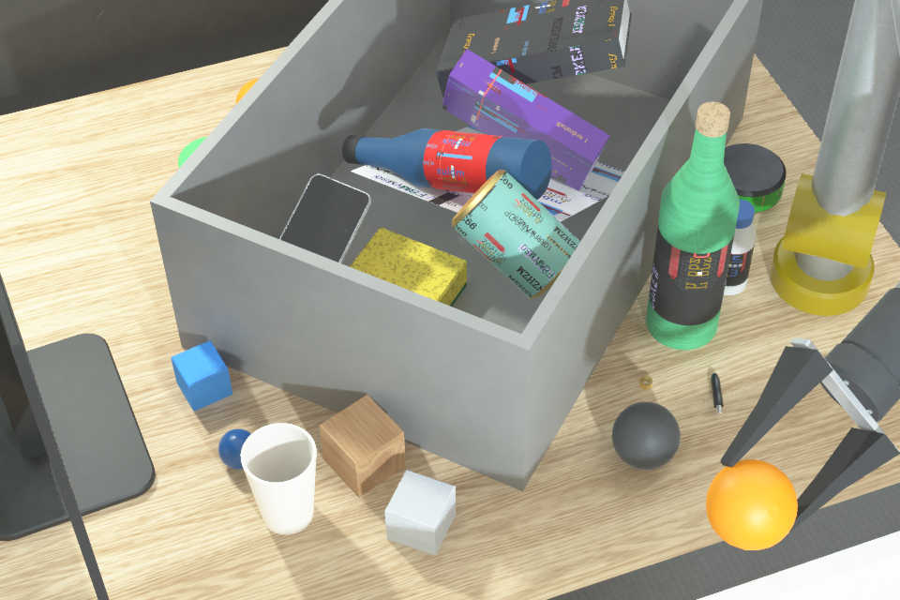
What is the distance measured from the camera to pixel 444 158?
1.604 metres

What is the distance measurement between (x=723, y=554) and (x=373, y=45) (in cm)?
107.2

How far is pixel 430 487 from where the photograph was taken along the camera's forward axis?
1.512 m

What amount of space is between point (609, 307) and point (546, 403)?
15.3 centimetres

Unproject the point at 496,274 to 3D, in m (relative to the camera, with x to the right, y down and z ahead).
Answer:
(0.051, -0.028, 1.750)

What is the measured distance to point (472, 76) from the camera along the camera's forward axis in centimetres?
167.1

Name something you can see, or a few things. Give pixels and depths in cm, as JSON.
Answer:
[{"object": "ball", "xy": [232, 447], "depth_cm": 156.2}, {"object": "box", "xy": [523, 116], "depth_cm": 166.4}]

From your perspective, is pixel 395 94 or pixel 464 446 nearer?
pixel 464 446

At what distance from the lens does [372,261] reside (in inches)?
67.41

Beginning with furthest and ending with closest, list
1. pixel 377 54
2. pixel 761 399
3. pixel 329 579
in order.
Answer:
pixel 377 54
pixel 329 579
pixel 761 399

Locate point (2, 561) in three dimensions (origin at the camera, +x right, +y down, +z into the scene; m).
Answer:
(-0.425, 0.248, 1.524)

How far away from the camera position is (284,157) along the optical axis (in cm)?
172.3

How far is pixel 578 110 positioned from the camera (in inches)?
75.61

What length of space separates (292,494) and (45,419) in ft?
1.248

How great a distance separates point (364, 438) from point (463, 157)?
0.296 meters

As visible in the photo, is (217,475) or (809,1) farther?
(809,1)

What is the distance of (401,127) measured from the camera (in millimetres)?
1905

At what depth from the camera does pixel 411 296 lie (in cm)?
144.4
